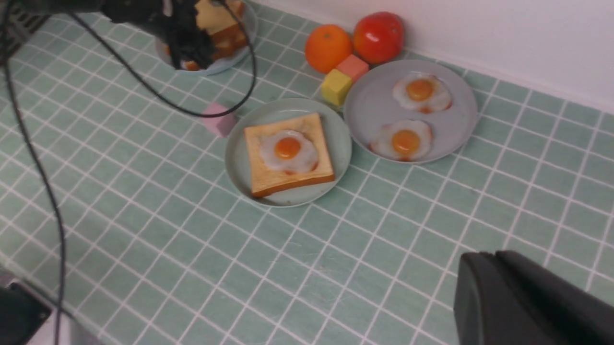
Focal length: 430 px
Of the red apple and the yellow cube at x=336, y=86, the yellow cube is less tall.
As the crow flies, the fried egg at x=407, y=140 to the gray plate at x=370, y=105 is 0.090 m.
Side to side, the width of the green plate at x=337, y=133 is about 0.186 m.
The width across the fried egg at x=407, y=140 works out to 0.084 m.
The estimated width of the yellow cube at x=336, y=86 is 0.042 m.
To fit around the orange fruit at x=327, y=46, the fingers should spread 0.075 m.
